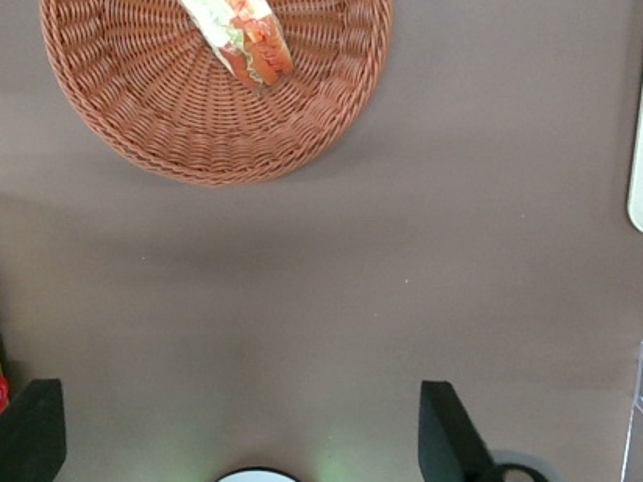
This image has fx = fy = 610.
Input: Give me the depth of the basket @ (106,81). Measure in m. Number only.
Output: 0.532
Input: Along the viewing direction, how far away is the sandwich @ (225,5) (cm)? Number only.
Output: 42.6
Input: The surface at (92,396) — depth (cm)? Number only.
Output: 69.5
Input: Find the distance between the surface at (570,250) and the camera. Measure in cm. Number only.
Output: 62.7
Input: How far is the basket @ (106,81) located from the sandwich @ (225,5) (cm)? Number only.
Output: 16.7
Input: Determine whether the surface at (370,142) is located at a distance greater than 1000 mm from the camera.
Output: Nope.
